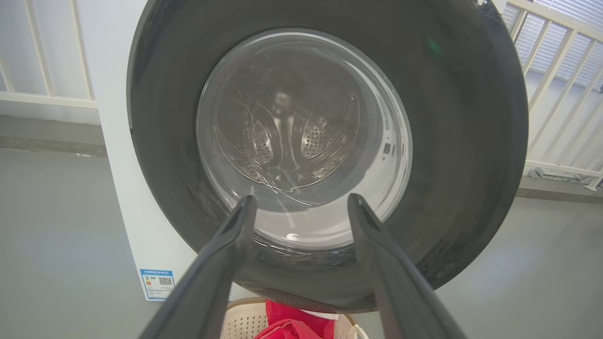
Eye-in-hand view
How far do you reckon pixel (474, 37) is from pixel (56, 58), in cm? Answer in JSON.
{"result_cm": 122}
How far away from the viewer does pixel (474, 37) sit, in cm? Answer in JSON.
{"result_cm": 17}
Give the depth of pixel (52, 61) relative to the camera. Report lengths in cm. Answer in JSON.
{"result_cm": 78}
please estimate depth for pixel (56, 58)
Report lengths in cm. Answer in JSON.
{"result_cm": 78}
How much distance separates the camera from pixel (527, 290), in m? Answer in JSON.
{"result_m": 0.68}
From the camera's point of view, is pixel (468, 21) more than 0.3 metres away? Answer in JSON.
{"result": false}
